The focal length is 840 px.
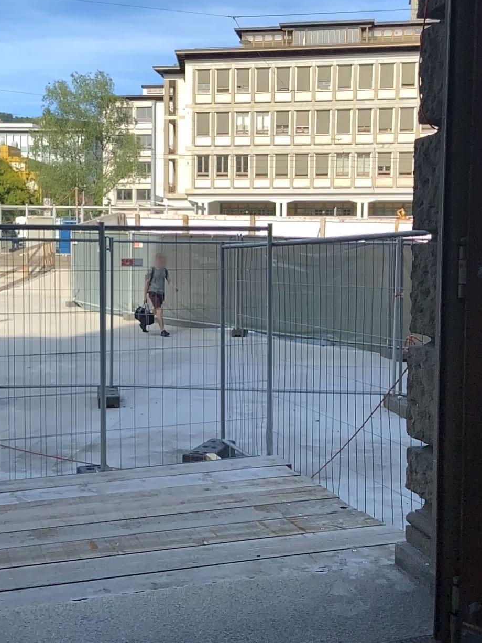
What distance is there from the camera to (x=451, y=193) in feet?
10.7

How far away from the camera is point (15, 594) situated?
3.76 metres

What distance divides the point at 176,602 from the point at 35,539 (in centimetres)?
110

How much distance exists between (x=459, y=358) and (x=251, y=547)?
5.66ft

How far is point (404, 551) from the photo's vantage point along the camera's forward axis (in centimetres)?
420

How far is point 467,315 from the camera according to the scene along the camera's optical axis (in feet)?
10.5

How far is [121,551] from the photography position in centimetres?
432

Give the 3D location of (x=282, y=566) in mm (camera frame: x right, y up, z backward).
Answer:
(203, -1194, -4128)

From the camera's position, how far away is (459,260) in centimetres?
322

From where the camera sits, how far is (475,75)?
122 inches

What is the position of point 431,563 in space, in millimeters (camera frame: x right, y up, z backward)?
(803, -1014, -3567)

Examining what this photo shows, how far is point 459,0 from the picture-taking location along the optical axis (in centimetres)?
312

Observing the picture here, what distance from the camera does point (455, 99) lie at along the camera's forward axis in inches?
125

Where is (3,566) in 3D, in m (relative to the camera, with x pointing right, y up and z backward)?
(-1.15, -1.19, -4.09)
